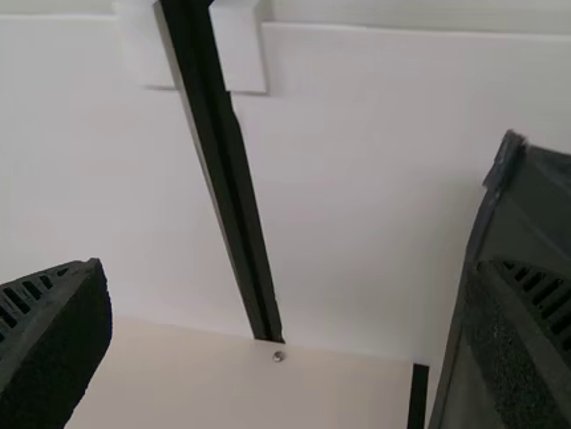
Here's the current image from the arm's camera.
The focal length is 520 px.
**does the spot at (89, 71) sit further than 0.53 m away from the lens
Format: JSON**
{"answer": false}

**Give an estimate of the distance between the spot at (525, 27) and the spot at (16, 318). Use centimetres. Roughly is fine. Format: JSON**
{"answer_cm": 48}

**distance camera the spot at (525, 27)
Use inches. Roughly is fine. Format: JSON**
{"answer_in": 18}

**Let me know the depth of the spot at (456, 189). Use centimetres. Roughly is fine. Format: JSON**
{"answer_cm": 40}

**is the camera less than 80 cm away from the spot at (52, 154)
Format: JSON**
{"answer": true}

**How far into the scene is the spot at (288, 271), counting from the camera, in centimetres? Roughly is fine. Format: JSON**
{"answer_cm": 53}

